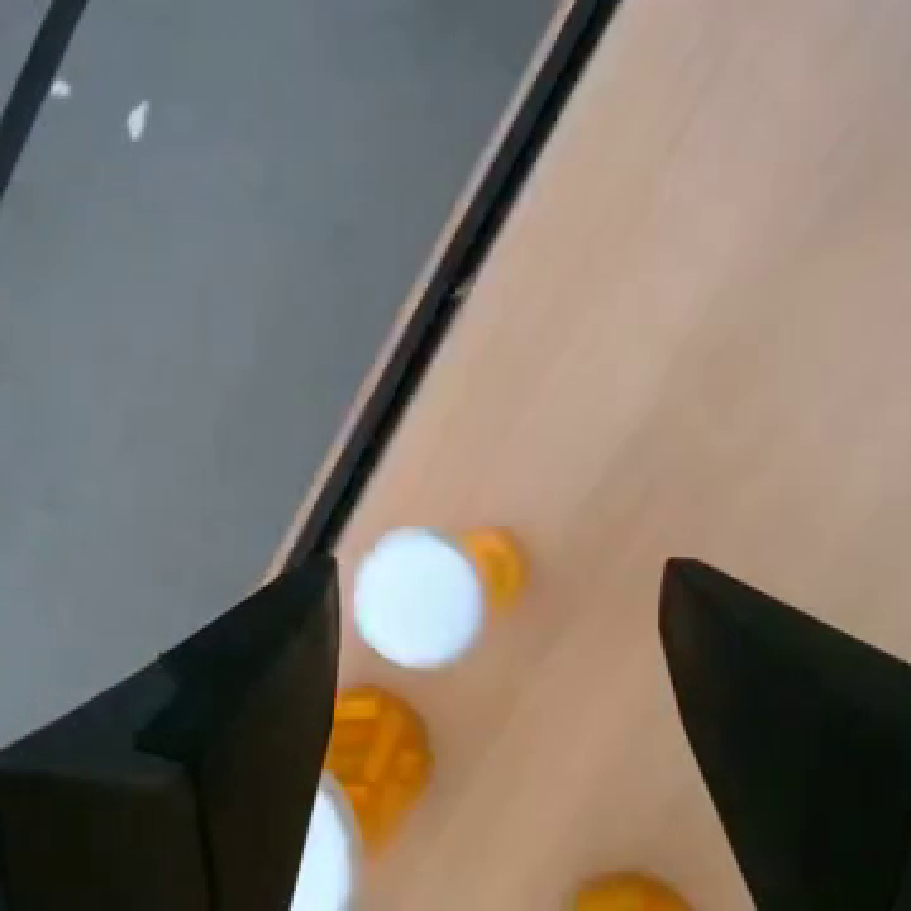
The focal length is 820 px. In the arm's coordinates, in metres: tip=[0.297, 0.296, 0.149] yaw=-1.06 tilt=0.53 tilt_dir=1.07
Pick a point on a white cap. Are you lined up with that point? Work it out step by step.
White cap: pixel (418, 585)
Where the gripper would land: (585, 576)
Error right in the picture ≈ -0.024 m
Error up in the picture ≈ 0.001 m
Picture right, in the arm's axes = (cos(yaw), sin(yaw)) = (cos(-1.06), sin(-1.06)) = (0.489, -0.872)
Picture up, in the arm's axes = (-sin(yaw), cos(yaw)) = (0.872, 0.489)
Move = error right · picture right + error up · picture up = -0.024 · (0.489, -0.872) + 0.001 · (0.872, 0.489) = (-0.011, 0.021) m
Goal = tip + move = (0.297, 0.296) + (-0.011, 0.021) = (0.286, 0.317) m
Distance to move = √((-0.011)² + 0.021²) = 0.024 m
Lined up (within 0.02 m)? 0.024 ≥ 0.02, so no
